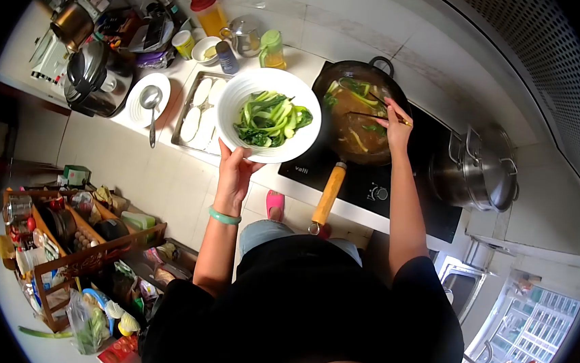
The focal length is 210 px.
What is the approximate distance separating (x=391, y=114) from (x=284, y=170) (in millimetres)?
357

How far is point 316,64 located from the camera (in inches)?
26.50

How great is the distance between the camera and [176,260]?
3.929 ft

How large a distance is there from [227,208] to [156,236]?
128.2 centimetres

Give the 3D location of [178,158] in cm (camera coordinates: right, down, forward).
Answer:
(-82.7, -16.9, 137.4)

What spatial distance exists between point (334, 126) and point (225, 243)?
430 millimetres

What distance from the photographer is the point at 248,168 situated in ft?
1.355

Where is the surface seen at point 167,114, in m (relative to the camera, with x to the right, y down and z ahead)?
(-0.445, -0.242, 0.635)

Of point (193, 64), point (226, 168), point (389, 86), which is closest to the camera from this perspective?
point (226, 168)

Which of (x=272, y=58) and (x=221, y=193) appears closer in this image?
(x=221, y=193)

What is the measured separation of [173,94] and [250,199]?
0.939 metres

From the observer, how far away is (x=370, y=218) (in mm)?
636

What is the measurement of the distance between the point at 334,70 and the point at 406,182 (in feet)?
1.247

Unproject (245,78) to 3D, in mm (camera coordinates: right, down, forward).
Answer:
(-98, -227, 413)

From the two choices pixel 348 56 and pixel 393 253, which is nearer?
pixel 393 253

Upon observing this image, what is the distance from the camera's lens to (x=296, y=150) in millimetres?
401

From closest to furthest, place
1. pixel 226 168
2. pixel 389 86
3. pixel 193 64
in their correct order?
pixel 226 168 → pixel 389 86 → pixel 193 64

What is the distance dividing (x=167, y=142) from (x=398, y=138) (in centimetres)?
69.3

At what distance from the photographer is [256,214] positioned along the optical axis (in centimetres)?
144.8

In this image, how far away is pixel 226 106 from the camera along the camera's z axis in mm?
383

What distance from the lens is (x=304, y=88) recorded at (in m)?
0.419

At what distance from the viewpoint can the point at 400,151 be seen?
42.5cm

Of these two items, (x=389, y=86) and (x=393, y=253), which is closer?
(x=393, y=253)
